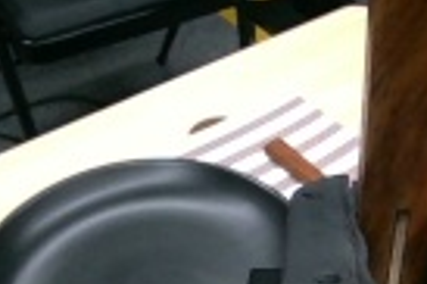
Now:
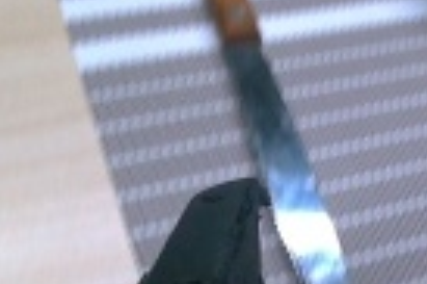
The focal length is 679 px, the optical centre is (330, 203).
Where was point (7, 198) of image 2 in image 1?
out of view
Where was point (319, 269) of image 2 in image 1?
out of view
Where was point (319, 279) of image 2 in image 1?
out of view
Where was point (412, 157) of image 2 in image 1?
out of view
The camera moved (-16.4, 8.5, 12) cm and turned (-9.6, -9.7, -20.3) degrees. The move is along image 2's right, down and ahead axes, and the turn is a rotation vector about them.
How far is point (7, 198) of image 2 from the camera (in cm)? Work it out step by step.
Same point in image 1: out of view, so can't triangulate
Estimated depth ~ 19.0 cm
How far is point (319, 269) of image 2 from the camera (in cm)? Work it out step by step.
Same point in image 1: out of view, so can't triangulate
Estimated depth ~ 19.4 cm
